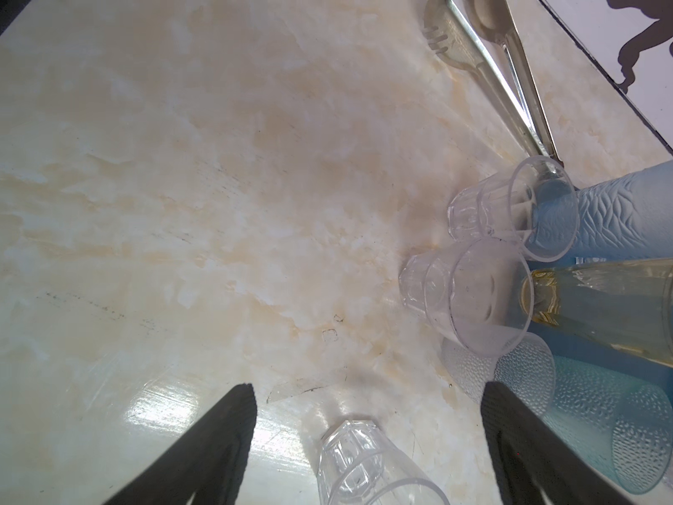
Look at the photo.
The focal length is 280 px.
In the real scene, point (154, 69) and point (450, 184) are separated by 11 in, point to point.
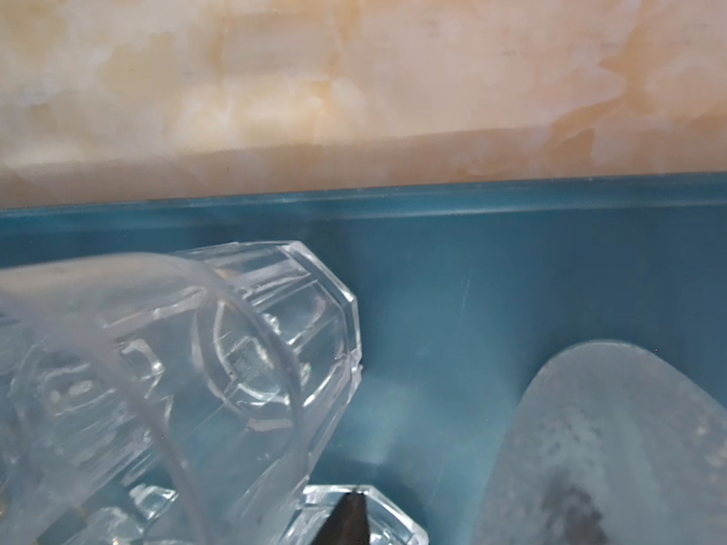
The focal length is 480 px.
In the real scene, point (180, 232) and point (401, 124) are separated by 3 in, point to point.
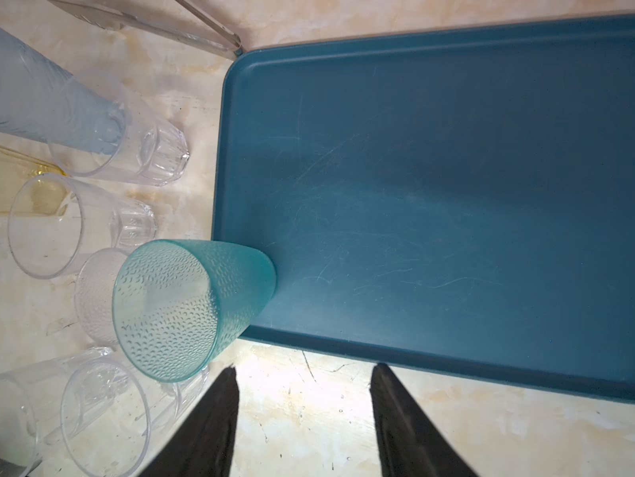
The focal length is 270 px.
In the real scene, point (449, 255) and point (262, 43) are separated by 11 in, point to point.
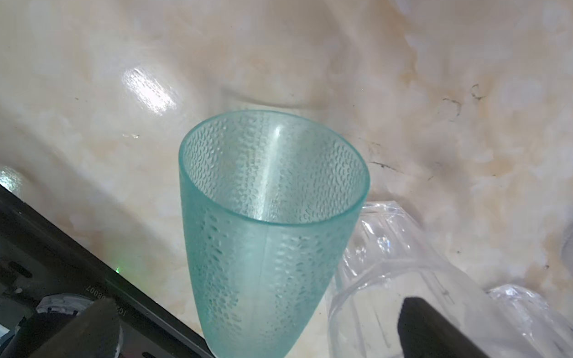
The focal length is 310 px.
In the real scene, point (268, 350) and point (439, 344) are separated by 3 in, point to point.
